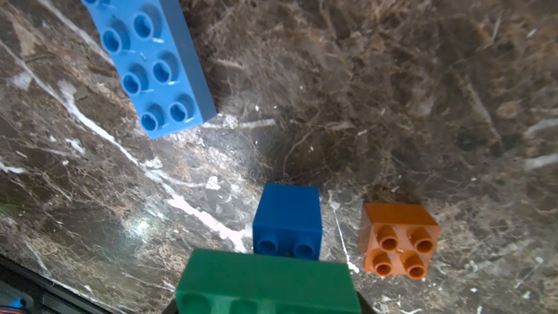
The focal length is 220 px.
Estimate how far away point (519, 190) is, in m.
0.114
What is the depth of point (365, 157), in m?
0.119
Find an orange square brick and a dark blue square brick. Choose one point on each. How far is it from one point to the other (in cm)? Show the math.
Orange square brick: pixel (400, 231), depth ≈ 11.2 cm
Dark blue square brick: pixel (288, 220), depth ≈ 10.5 cm
Gap in the image plane ≈ 5.8 cm
Depth gap = 11.2 − 10.5 = 0.7 cm
Straight-line distance = √(gap in the image plane² + depth gap²) = √(5.8² + 0.7²) = 5.8 cm
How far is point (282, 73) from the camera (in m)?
0.108
